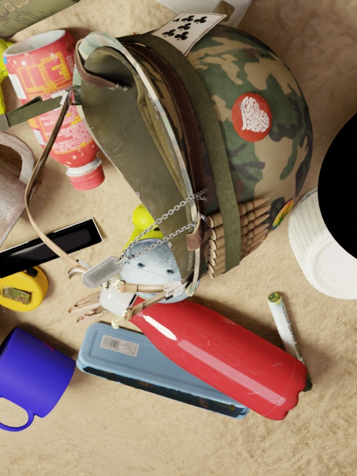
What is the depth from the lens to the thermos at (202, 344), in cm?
67.8
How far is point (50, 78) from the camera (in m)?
0.519
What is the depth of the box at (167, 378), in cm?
72.9
